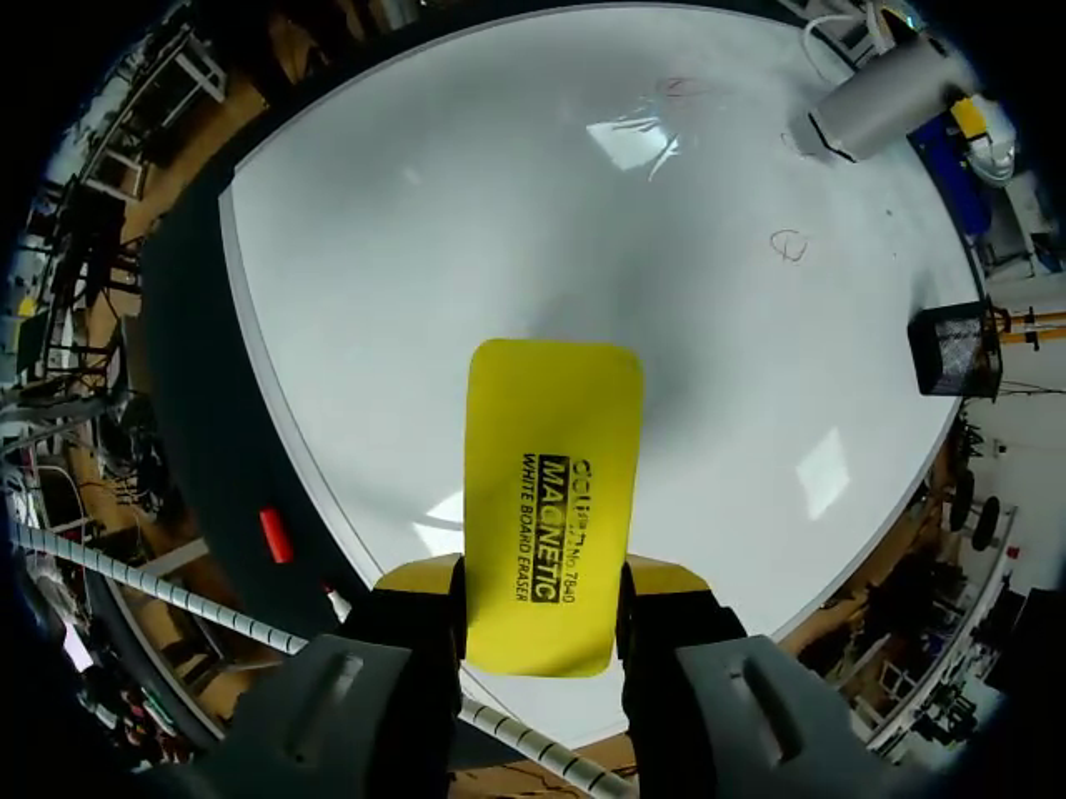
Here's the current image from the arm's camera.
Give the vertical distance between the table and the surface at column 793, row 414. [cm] 0.0
